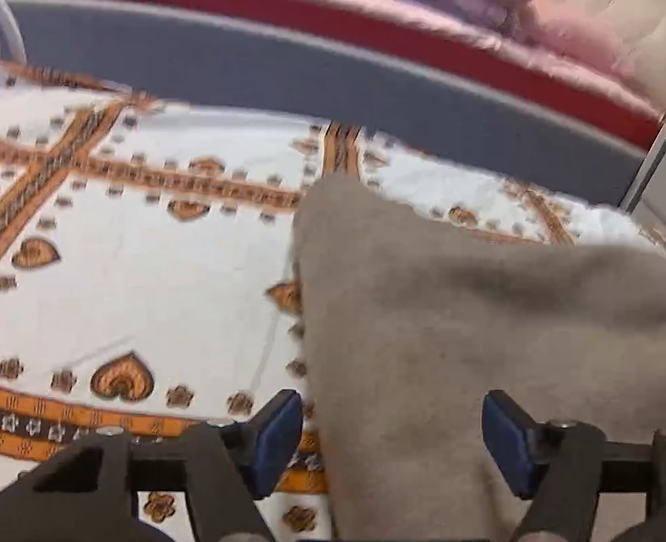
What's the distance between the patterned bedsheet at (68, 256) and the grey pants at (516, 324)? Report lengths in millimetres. 228 mm.
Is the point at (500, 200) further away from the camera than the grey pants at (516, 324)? Yes.
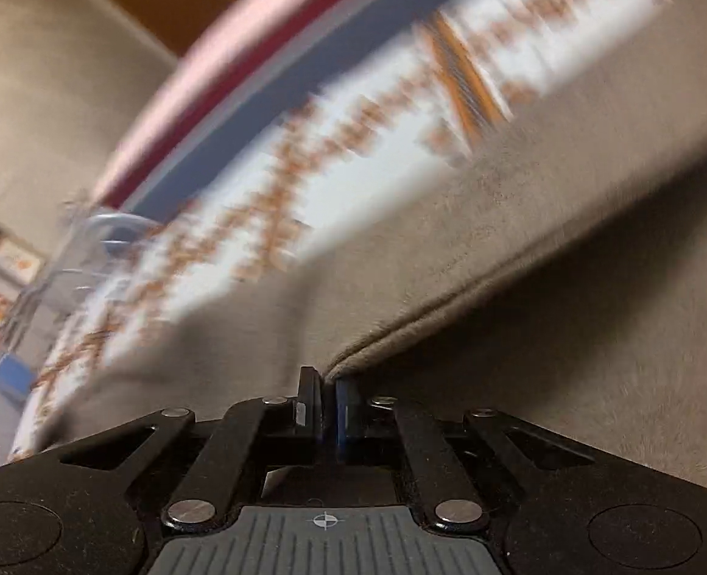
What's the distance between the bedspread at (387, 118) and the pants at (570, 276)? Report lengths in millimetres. 249 mm.
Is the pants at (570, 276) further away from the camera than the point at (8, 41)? No.
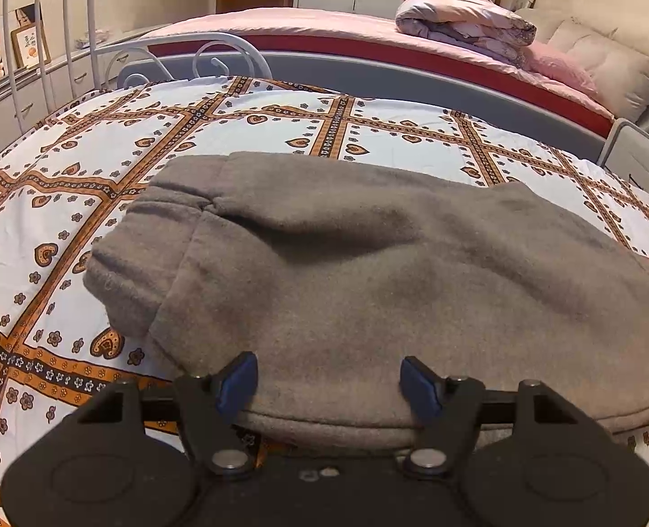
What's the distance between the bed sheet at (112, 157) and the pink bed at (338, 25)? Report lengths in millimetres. 1064 mm.
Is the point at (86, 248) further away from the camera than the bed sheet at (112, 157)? No.
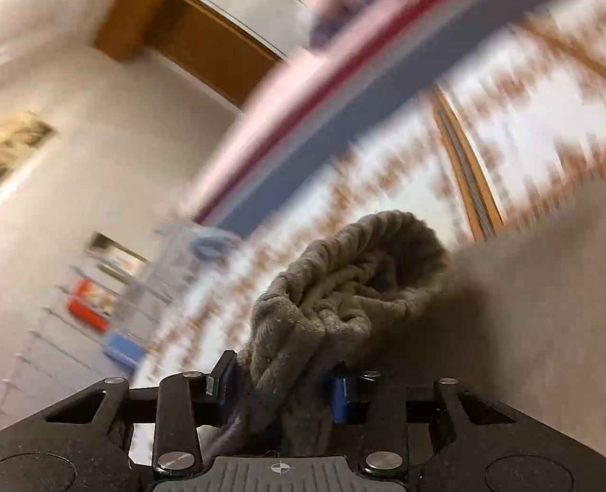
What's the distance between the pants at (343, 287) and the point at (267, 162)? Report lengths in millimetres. 1194 mm.
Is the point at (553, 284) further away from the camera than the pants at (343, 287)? Yes.
